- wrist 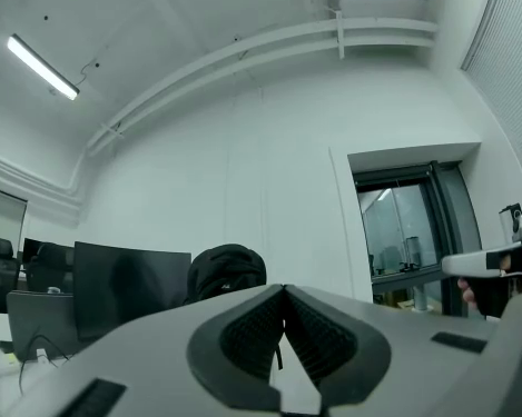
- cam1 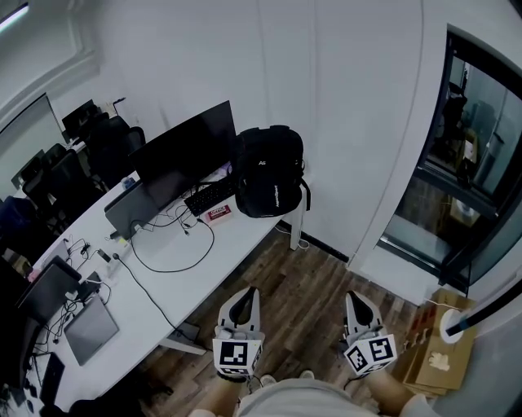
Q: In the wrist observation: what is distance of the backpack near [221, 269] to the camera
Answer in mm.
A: 567
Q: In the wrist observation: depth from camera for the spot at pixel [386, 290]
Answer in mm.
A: 912
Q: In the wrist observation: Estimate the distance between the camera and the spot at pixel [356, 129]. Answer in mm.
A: 993
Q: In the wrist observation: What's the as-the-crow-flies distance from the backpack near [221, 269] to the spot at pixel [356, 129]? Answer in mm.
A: 1186
